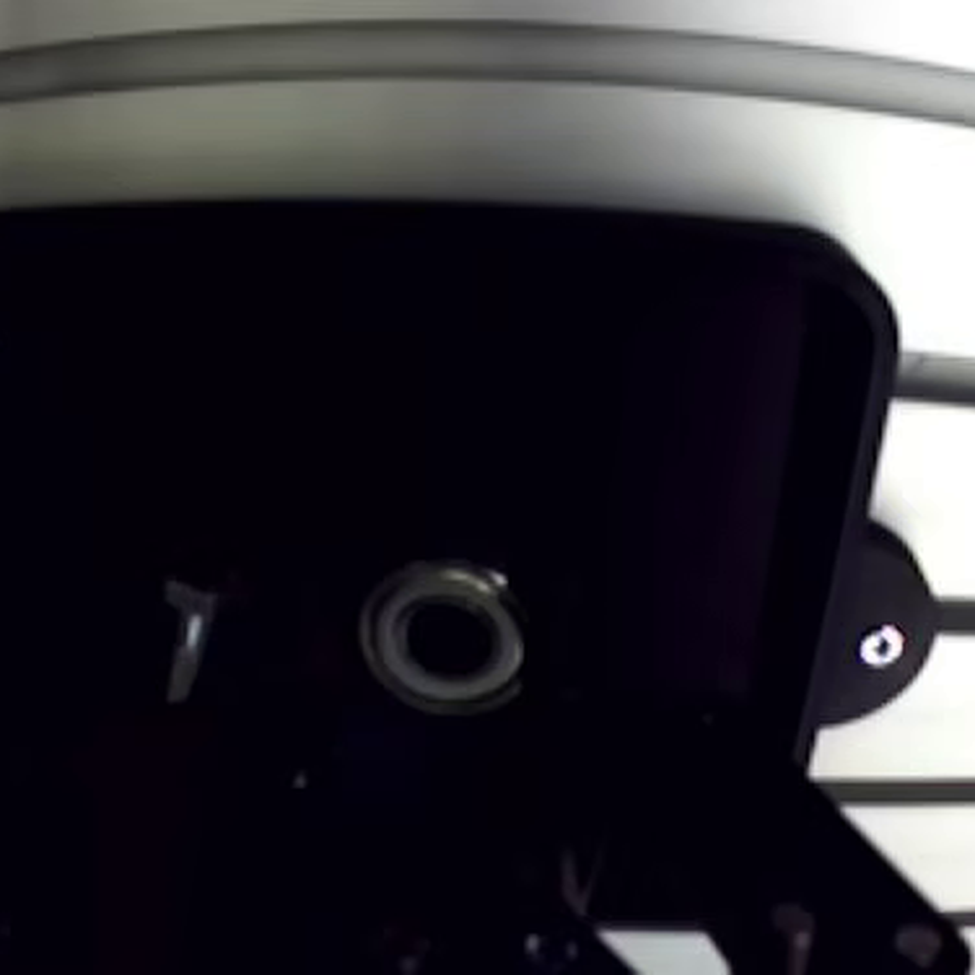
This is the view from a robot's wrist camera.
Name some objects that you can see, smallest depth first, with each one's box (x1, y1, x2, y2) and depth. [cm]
metal ring: [360, 563, 524, 713], 17.4 cm
metal ring: [858, 625, 905, 669], 18.4 cm

